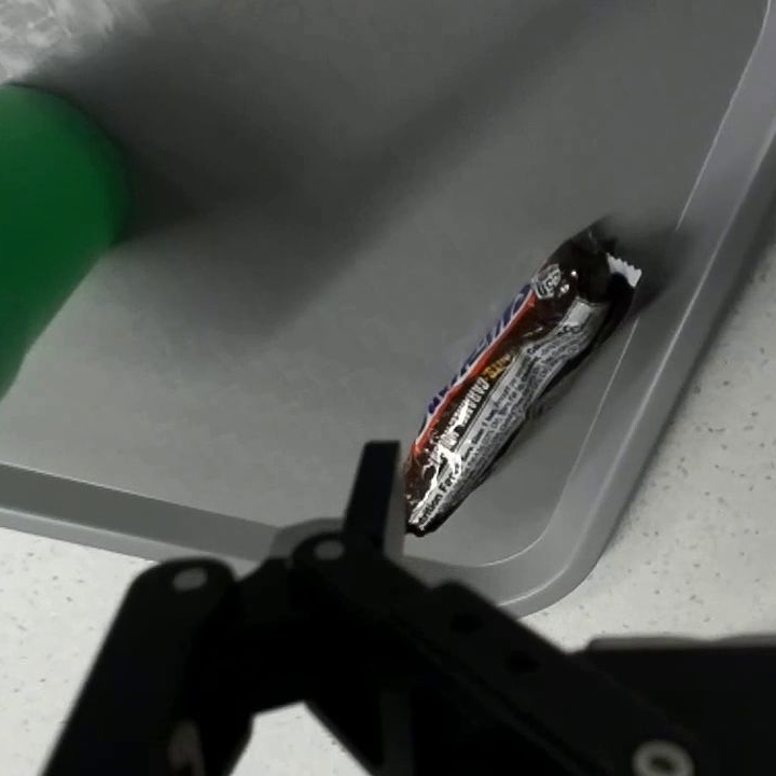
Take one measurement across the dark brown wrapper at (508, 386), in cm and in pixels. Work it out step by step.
True size ≈ 3.1 cm
Opposite edges: (471, 353), (537, 412)
Size in pixels = sqrt((537 - 471)^2 + (412 - 353)^2) = 89 px
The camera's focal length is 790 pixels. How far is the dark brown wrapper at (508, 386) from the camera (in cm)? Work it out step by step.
Depth = focal length * true size / size in pixels = 790 * 3.1 / 89 = 27.5 cm
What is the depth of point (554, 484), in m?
0.317
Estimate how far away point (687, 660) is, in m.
0.095
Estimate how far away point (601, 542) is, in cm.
31.9
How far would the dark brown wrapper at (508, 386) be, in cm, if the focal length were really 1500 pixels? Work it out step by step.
Depth = focal length * true size / size in pixels = 1500 * 3.1 / 89 = 52.2 cm
